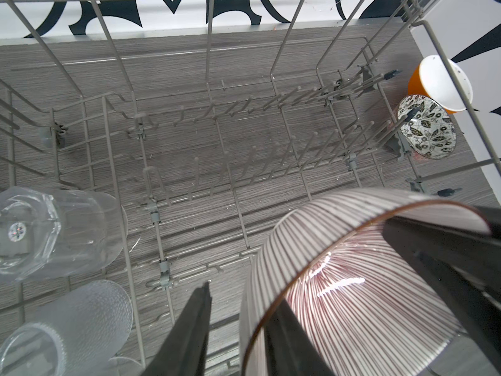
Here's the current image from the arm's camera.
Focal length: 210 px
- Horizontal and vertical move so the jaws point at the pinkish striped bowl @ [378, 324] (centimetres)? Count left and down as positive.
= [-8.8, 4.2]
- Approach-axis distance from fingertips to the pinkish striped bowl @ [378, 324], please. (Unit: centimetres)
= 1.4
